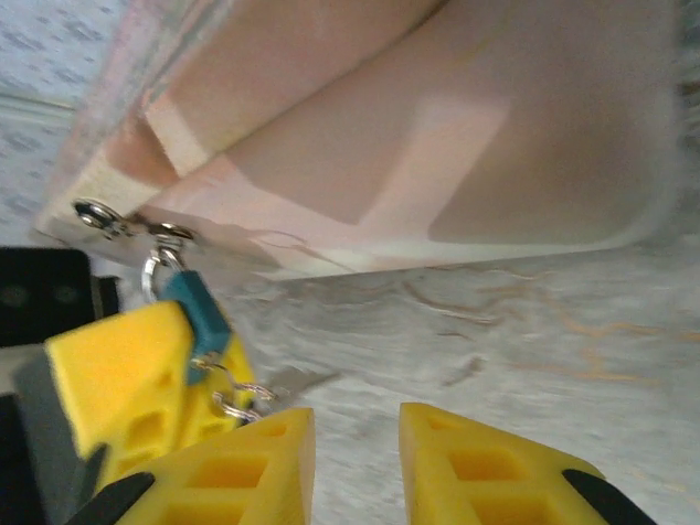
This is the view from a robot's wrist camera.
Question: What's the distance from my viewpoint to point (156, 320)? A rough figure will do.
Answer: It's roughly 11 centimetres from the lens.

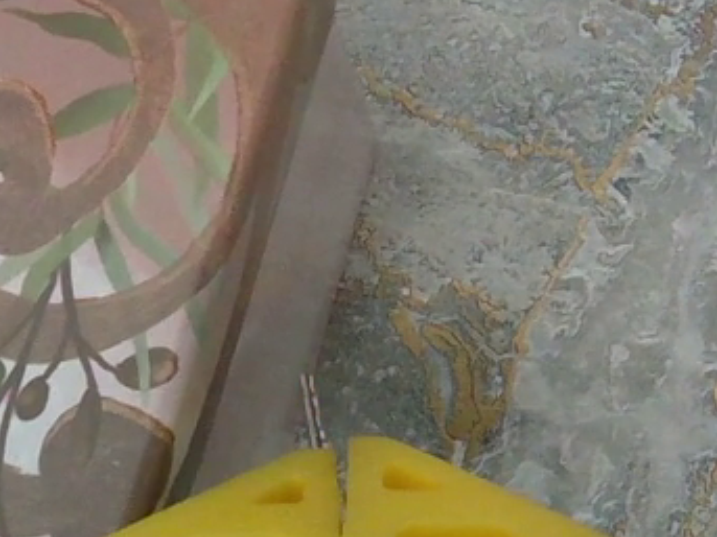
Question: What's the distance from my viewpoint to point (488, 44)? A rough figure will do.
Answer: It's roughly 17 centimetres from the lens.

